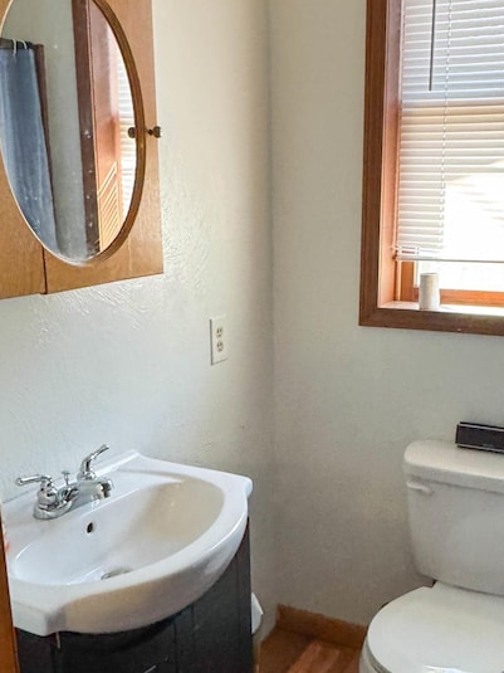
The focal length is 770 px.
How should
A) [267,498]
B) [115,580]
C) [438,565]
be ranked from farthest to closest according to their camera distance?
[267,498] → [438,565] → [115,580]

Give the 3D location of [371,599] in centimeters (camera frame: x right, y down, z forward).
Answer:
(38, 84, 237)

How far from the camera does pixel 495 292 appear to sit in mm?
2136

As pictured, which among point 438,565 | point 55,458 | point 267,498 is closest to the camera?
point 55,458

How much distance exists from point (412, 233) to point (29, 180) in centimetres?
113

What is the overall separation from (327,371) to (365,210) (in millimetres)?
488

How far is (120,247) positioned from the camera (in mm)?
1668

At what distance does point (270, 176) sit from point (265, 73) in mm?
278

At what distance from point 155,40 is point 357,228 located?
2.42ft

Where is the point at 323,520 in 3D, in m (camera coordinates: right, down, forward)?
(0.23, 0.59, 2.41)

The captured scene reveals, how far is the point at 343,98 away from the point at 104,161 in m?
0.81

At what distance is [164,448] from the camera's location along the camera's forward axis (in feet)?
6.32

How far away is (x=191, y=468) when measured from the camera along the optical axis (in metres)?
1.74

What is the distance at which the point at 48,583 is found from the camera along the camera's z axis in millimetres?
1406

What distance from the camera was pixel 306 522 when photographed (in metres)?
2.44

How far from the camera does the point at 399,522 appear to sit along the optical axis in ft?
7.46

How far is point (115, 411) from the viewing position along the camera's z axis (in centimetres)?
176

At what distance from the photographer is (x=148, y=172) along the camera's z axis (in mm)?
1745

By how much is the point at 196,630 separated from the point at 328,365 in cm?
101

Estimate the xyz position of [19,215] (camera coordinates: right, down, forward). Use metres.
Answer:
(-0.41, -0.21, 1.41)

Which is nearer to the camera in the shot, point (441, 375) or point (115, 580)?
point (115, 580)

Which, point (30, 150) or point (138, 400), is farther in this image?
point (138, 400)

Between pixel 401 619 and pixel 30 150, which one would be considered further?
pixel 401 619
